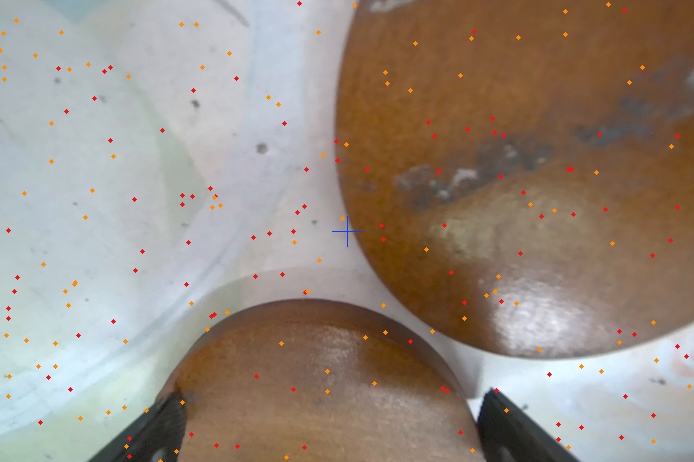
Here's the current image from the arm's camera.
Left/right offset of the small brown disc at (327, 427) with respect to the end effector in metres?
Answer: The lateral move that lines the hand up with the small brown disc at (327, 427) is 0.002 m to the left.
